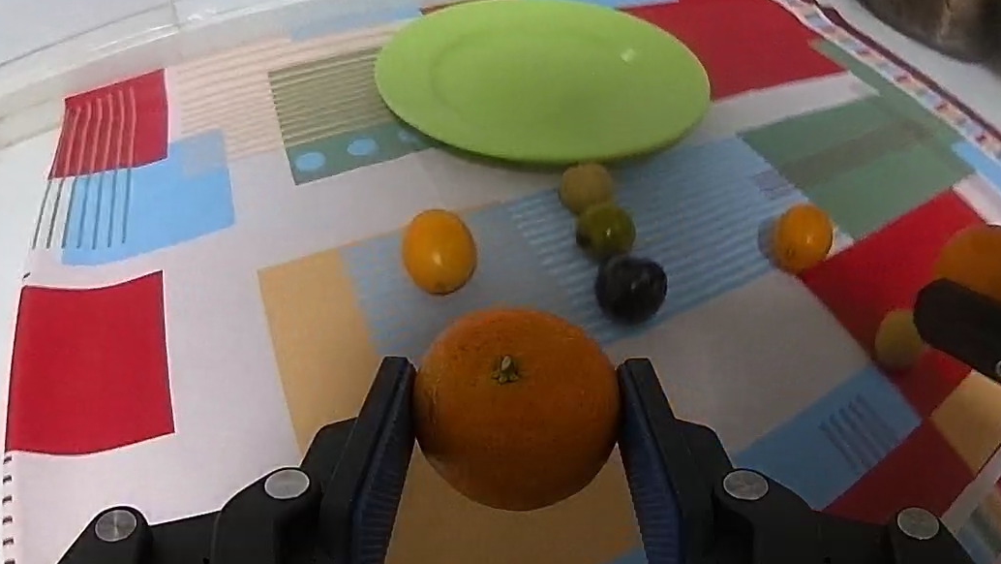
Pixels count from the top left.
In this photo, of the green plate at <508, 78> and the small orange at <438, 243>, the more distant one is the green plate.
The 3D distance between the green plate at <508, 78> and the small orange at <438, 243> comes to 18 cm.
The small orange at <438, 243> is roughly 3 cm across.
